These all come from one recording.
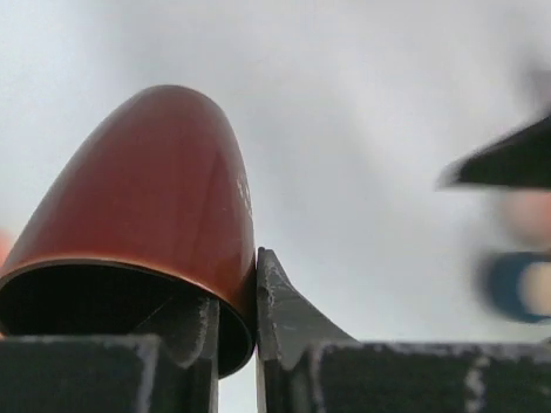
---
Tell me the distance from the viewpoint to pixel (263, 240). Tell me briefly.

About 18.8 inches.

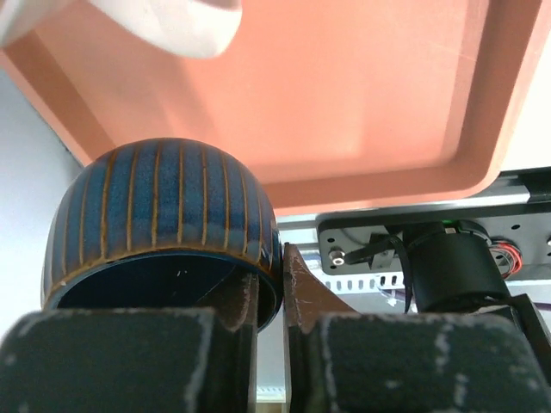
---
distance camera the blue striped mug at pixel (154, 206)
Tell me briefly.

It's roughly 3.7 inches from the lens.

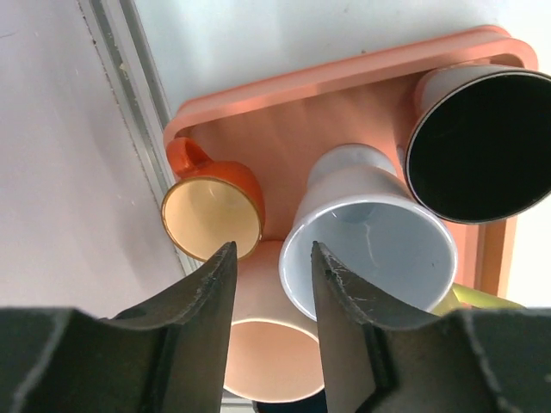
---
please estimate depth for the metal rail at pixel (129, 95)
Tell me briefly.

Depth: 11.6 inches.

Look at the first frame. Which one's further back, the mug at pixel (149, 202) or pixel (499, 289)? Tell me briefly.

It's pixel (499, 289).

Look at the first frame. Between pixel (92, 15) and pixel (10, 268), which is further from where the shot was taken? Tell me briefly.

Pixel (92, 15).

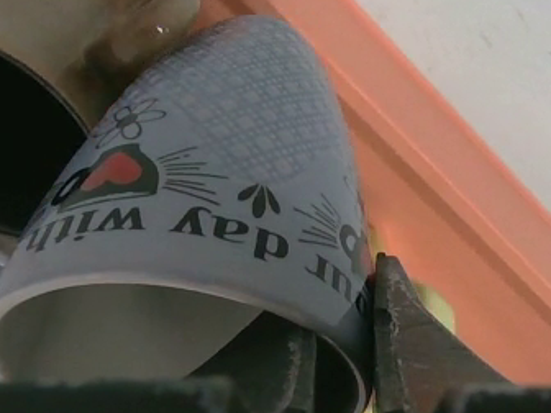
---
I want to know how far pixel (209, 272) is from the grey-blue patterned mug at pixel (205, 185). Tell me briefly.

roughly 0.7 inches

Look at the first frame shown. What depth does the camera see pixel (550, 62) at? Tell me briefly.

I'd estimate 26.9 inches.

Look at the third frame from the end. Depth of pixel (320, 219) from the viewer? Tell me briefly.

Somewhere near 10.8 inches.

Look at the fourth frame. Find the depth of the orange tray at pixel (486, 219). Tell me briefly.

The orange tray at pixel (486, 219) sits about 9.0 inches away.

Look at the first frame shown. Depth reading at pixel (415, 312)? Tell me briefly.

I'd say 21.4 inches.

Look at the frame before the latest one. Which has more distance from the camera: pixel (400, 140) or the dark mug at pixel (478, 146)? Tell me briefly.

Pixel (400, 140) sits farther back.

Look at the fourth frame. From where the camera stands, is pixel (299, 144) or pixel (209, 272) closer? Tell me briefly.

Pixel (209, 272), it seems.

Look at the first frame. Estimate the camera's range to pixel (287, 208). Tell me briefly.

About 19.4 inches from the camera.

